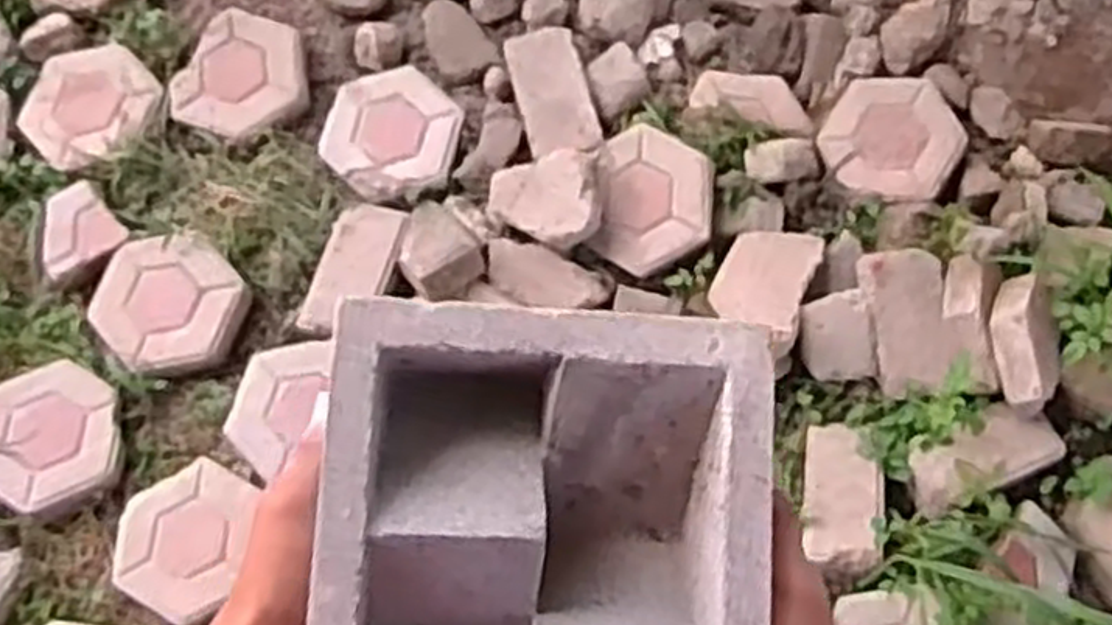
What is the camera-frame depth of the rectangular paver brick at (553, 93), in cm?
174.5
